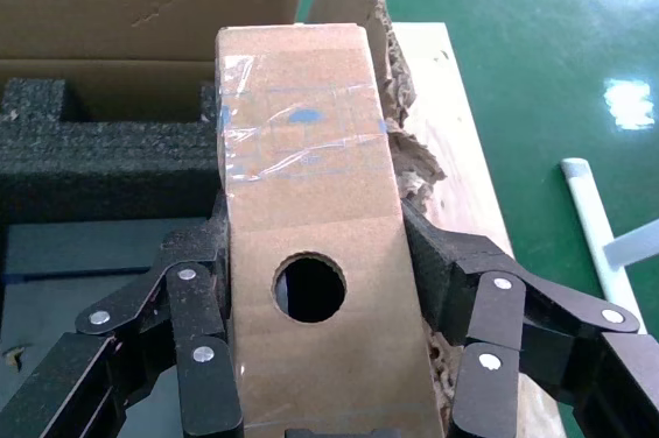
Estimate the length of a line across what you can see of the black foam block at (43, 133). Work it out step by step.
True span ≈ 10.8 cm
Opposite edges: (31, 81), (65, 220)
Span in the image = √((65 - 31)² + (220 - 81)²) = 143 px
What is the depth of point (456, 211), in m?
1.108
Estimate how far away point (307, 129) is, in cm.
15.4
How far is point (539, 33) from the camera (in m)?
1.512
